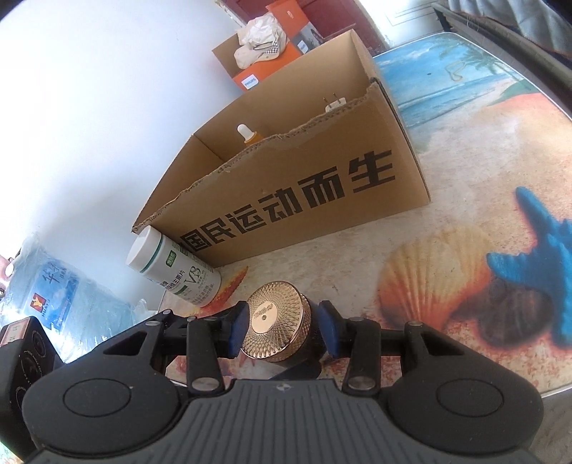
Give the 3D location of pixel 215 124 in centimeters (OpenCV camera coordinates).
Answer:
(-10.9, -19.0, 38.7)

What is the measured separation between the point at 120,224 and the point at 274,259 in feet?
2.585

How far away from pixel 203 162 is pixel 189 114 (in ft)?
2.952

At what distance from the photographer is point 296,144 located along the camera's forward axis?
0.528 feet

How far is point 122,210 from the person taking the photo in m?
0.826

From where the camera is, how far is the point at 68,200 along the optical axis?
26.16 inches

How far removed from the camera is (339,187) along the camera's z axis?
0.189 metres

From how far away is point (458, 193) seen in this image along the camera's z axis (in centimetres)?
17.5

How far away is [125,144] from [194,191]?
90.0cm

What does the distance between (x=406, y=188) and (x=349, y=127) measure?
0.067 metres

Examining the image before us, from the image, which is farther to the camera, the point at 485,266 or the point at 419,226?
the point at 419,226

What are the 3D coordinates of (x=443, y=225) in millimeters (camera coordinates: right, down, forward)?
(117, -14, 172)

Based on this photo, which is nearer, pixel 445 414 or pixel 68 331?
pixel 445 414

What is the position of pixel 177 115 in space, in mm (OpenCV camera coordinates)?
(-486, -586, 1052)

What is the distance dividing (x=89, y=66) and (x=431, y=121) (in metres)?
1.225

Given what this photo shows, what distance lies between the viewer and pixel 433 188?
0.634 feet

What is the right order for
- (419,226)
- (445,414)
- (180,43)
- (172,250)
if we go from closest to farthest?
(445,414), (419,226), (172,250), (180,43)

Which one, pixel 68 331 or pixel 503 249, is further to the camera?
pixel 68 331

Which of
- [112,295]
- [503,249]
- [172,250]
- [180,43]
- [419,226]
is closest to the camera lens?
[503,249]

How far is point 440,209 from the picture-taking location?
0.179 meters

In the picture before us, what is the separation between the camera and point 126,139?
850mm

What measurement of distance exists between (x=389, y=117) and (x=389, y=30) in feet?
6.483

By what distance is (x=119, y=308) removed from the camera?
0.578m
